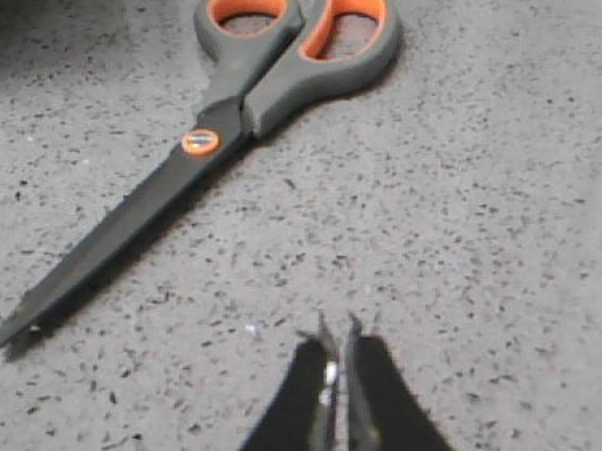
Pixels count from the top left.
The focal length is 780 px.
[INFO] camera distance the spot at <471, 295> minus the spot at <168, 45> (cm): -10.1
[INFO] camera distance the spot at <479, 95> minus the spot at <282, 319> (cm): 7.3
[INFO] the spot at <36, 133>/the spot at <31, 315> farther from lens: spot at <36, 133>
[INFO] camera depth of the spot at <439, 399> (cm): 16.0
